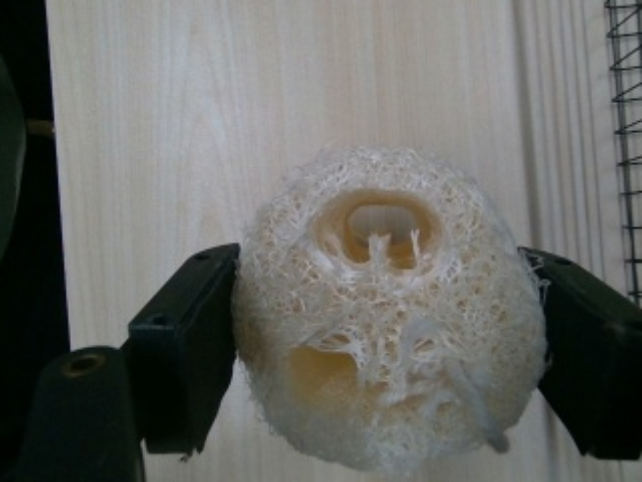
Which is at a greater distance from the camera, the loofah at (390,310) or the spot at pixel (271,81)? the spot at pixel (271,81)
